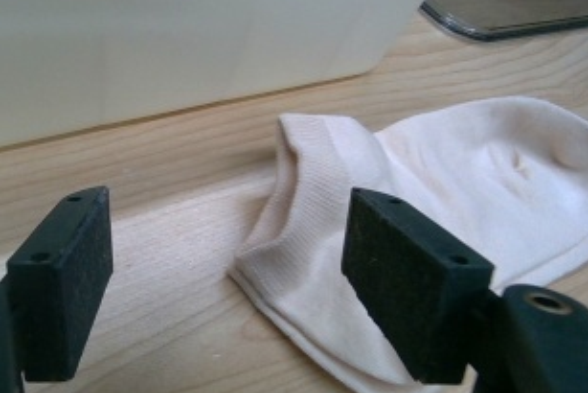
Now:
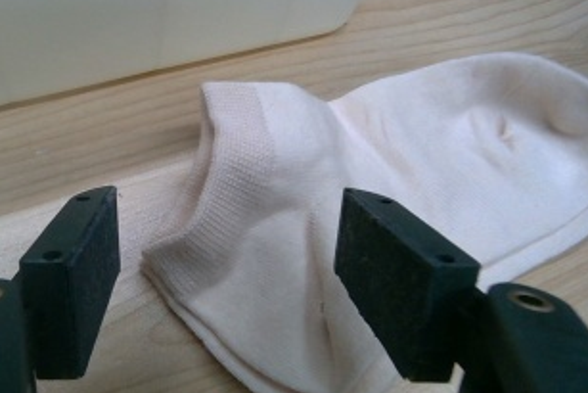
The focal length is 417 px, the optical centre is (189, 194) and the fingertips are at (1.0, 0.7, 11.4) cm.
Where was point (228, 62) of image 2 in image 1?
[279, 96]
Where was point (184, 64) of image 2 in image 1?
[243, 97]
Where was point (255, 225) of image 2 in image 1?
[331, 236]
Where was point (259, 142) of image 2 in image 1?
[335, 166]
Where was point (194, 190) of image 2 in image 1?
[279, 206]
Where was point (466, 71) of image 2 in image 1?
[486, 111]
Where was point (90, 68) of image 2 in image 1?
[171, 97]
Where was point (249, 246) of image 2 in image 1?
[325, 254]
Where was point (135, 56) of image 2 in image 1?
[208, 88]
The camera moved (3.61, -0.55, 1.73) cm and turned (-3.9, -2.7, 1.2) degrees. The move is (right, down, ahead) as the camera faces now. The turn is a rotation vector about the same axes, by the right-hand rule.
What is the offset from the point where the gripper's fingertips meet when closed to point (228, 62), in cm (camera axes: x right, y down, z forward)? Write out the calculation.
In image 1: (279, 96)
Lens distortion: small
Corrected for the turn = (279, 96) rotated by (3.9, 2.7, -1.2) degrees = (299, 62)
Shift in x = 299 − 228 = 71 px
Pixels from centre = 299 − 189 = 110 px
Depth = (focal length × move right − pixels from centre × move ahead) / shift = (417 × 3.61 − 110 × 1.73) / 71 = (1505.37 − 190.3) / 71 = 1315.07 / 71 = 18.5 cm
Right of the camera = (x − centre x) × depth / focal length = (228 − 189) × 18.5 / 417 = 1.7 cm
Down from the camera = (y − centre y) × depth / focal length = (62 − 194) × 18.5 / 417 = -5.9 cm
Offset = (right, down, depth) − fingertips = (1.7, -5.9, 18.5) − (1.0, 0.7, 11.4) = (0.7, -6.6, 7.1) cm
Between the fingers? no
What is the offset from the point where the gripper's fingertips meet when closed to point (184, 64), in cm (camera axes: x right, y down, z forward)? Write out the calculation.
In image 1: (243, 97)
Lens distortion: small
Corrected for the turn = (243, 97) rotated by (3.9, 2.7, -1.2) degrees = (262, 64)
Shift in x = 262 − 184 = 78 px
Pixels from centre = 262 − 189 = 73 px
Depth = (focal length × move right − pixels from centre × move ahead) / shift = (417 × 3.61 − 73 × 1.73) / 78 = (1505.37 − 126.29) / 78 = 1379.08 / 78 = 17.7 cm
Right of the camera = (x − centre x) × depth / focal length = (184 − 189) × 17.7 / 417 = -0.2 cm
Down from the camera = (y − centre y) × depth / focal length = (64 − 194) × 17.7 / 417 = -5.5 cm
Offset = (right, down, depth) − fingertips = (-0.2, -5.5, 17.7) − (1.0, 0.7, 11.4) = (-1.2, -6.2, 6.3) cm
Between the fingers? no
